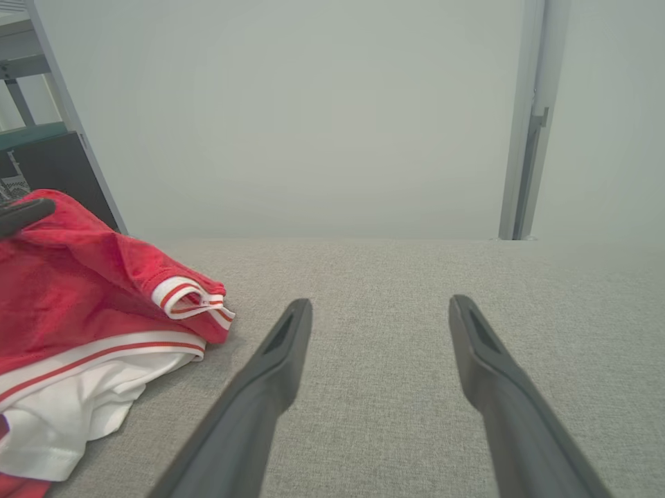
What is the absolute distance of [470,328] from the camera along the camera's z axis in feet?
0.282

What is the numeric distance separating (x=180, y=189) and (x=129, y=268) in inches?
23.85

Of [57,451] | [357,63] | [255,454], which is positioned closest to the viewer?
[255,454]

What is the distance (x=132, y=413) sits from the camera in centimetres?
25.4

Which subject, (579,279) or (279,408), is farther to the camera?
(579,279)

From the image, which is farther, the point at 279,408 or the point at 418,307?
the point at 418,307

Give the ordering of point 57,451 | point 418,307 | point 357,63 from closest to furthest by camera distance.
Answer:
point 57,451 → point 418,307 → point 357,63

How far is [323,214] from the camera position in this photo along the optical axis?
764mm

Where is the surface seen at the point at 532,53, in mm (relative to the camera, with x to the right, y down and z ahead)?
(344, -339, 542)

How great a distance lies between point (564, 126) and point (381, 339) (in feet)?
1.871

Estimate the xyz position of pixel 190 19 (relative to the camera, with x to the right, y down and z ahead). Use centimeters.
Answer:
(-24.7, -40.5, 62.2)

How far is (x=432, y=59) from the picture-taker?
57.9cm

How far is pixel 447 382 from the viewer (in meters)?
0.238

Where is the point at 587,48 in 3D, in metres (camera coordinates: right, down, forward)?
(0.425, -0.338, 0.510)

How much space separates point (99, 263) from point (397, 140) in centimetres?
54.9

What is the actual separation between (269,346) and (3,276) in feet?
0.744

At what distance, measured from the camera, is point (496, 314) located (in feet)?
0.970

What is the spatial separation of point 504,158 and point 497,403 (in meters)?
0.672

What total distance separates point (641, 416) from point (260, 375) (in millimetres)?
260

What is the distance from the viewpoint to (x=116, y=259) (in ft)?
0.793

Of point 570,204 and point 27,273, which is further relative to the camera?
point 570,204

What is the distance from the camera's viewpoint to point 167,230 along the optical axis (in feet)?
2.786

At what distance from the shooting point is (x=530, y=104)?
0.581 meters
